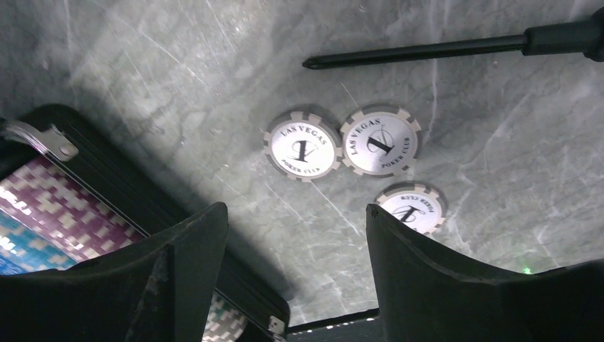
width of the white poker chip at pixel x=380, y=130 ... 3.6 centimetres
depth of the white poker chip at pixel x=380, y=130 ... 14.3 centimetres
